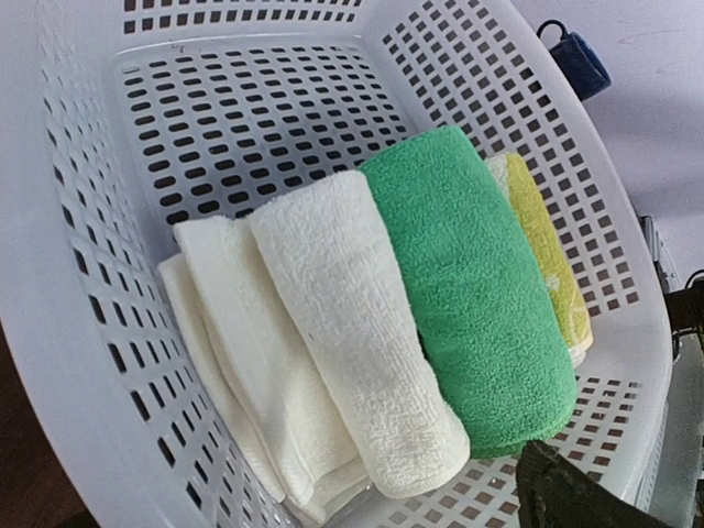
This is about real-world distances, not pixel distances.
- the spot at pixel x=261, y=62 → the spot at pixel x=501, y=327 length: 20 cm
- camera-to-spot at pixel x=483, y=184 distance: 16 cm
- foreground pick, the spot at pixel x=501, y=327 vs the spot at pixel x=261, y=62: the spot at pixel x=501, y=327
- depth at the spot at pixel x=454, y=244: 15 cm
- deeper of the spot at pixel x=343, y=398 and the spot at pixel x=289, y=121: the spot at pixel x=289, y=121
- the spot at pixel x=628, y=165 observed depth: 51 cm
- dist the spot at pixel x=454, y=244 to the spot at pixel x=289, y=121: 12 cm
